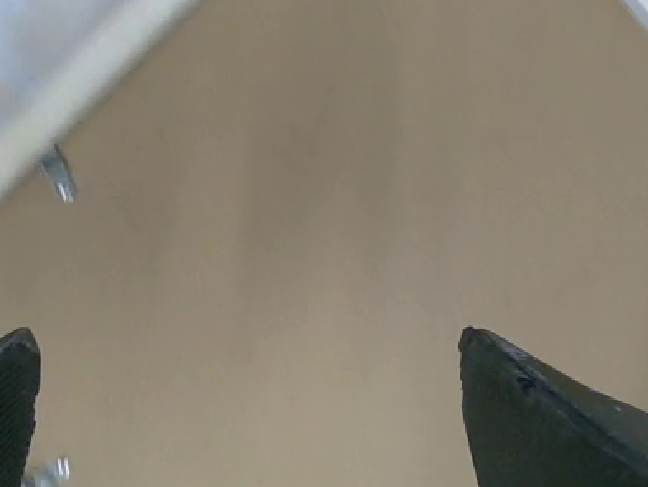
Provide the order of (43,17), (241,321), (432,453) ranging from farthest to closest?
(432,453), (241,321), (43,17)

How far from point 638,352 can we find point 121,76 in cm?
25.3

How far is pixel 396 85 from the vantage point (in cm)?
29.4

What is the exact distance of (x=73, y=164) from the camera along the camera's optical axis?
0.268m

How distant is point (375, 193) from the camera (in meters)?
0.296

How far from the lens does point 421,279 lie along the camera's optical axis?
30.5cm

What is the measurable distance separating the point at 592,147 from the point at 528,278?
6.1 centimetres

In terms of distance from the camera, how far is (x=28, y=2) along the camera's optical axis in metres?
0.258

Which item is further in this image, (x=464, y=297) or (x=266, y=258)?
(x=464, y=297)

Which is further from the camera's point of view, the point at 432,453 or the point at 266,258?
the point at 432,453

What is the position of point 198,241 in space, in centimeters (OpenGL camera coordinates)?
(-5.1, 0.1, -28.2)

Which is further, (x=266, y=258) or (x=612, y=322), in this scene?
(x=612, y=322)

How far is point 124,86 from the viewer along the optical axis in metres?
0.269

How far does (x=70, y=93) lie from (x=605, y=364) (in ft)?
0.840

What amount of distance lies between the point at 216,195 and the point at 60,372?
0.095 meters

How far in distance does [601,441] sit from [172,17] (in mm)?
230

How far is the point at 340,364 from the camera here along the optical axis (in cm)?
30.2

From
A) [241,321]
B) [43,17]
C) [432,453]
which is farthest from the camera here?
[432,453]

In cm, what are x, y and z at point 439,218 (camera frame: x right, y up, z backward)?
(4.7, 1.0, -30.4)

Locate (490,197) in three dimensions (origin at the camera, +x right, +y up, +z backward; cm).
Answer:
(6.9, 1.9, -30.8)

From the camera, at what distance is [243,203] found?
0.284 m

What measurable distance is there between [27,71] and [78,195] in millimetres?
50

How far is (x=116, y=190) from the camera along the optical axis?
27.3cm
